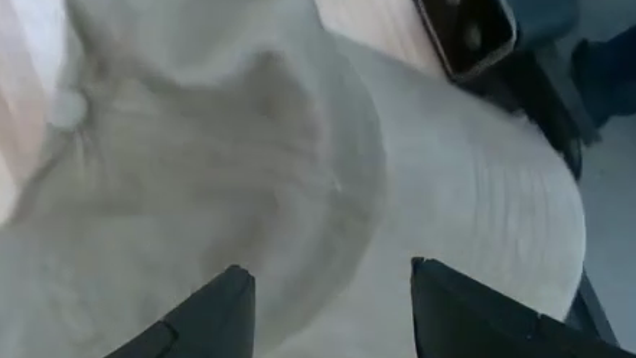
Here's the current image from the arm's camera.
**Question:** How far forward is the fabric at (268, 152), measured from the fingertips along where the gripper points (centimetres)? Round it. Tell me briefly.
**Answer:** The approach depth from the fingertips to the fabric at (268, 152) is about 5 centimetres.

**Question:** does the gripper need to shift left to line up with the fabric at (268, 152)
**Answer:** yes

